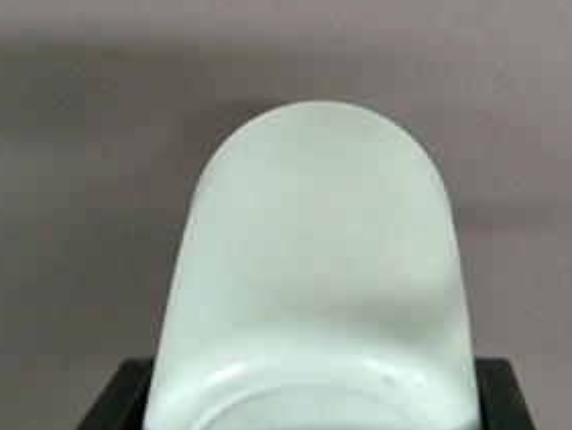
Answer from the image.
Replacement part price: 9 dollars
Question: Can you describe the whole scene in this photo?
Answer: A smooth, pale, glossy object with a rounded top rises from the bottom of the frame, with a dark piece showing on either side of its base. Behind it is a plain grey-brown surface with soft shadows and nothing else on it.

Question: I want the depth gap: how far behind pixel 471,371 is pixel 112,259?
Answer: Pixel 112,259 is farther by 13.3 centimetres.

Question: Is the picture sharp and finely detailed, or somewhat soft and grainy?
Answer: It is somewhat soft and grainy.

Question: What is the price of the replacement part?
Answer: The replacement part costs 9 dollars.

